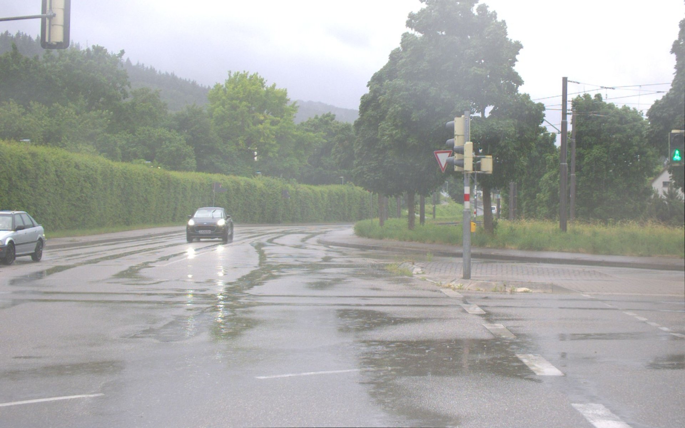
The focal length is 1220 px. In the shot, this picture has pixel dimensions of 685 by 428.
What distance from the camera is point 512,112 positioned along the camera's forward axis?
4533cm

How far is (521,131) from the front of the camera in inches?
1639

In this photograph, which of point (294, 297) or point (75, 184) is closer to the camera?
point (294, 297)

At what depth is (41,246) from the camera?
32.6 m

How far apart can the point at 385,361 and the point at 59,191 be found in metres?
46.2

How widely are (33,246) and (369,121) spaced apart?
25.6 meters

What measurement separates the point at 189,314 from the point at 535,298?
20.1 feet

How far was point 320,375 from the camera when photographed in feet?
35.3

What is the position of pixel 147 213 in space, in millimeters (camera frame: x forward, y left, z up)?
(77613, 12264, -208)

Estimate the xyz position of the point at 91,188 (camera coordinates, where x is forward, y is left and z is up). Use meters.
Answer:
(62.93, 12.78, 1.07)

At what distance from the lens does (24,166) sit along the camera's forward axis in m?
50.0

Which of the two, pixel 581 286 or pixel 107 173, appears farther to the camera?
pixel 107 173

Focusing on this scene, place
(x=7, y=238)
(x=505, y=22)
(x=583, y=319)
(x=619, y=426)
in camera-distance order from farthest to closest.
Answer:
(x=505, y=22)
(x=7, y=238)
(x=583, y=319)
(x=619, y=426)

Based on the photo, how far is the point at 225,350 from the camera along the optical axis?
12.4 meters

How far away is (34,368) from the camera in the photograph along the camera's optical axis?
10.9 metres

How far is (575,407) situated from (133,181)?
6535cm

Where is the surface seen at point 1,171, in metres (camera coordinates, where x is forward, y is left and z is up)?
(46.74, 12.96, 1.44)

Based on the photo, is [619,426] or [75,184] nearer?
[619,426]

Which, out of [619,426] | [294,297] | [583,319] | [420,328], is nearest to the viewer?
[619,426]

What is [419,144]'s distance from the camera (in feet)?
140

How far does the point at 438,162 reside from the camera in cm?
4348

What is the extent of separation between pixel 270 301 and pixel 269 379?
824 cm

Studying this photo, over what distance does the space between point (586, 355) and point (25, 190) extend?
135 ft
